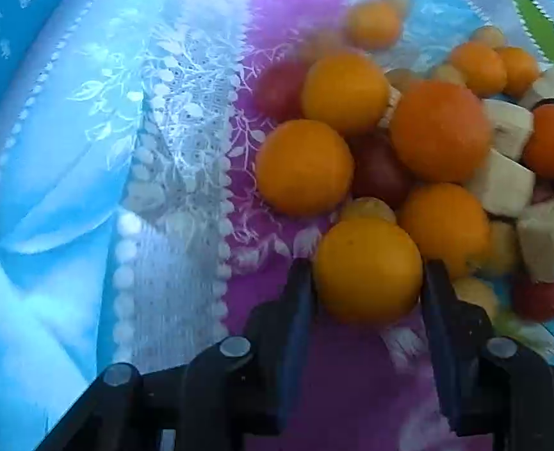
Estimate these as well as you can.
viewer distance to pixel [221, 169] = 6 inches
pixel [496, 191] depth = 6 inches
direct distance pixel [472, 374]–pixel [496, 191] = 4 inches
measured depth of pixel [41, 60] = 7 inches
pixel [517, 224] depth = 6 inches
nearest pick (pixel [384, 162], pixel [472, 374]) = Pixel [472, 374]
